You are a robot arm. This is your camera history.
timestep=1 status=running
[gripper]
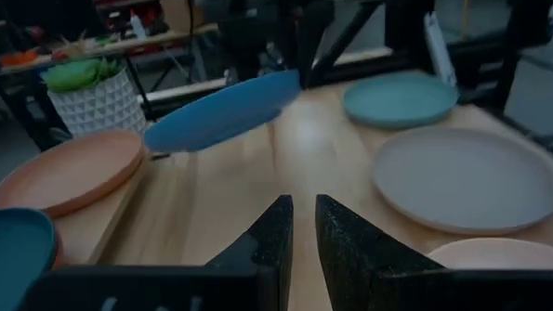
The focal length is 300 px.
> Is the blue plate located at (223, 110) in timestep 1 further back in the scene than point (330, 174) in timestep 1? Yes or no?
no
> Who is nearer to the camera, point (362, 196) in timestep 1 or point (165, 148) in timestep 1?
point (165, 148) in timestep 1
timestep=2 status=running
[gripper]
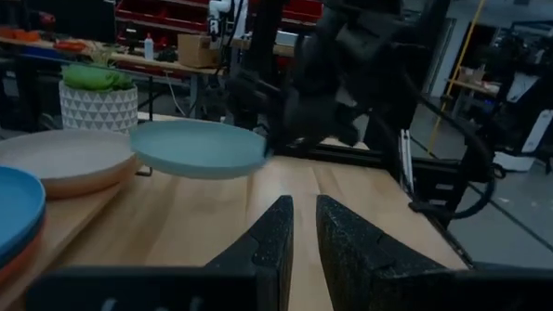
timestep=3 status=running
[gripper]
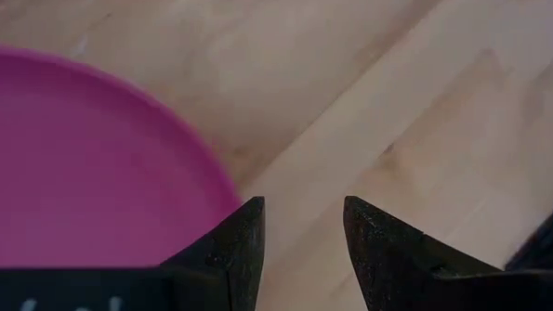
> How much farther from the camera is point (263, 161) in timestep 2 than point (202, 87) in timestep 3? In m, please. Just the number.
0.253
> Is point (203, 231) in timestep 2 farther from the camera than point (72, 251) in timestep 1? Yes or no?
yes
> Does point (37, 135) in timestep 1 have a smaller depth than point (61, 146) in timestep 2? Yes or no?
no
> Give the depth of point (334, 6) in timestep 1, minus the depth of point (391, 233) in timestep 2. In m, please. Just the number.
-0.212
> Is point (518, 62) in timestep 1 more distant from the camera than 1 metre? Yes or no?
no
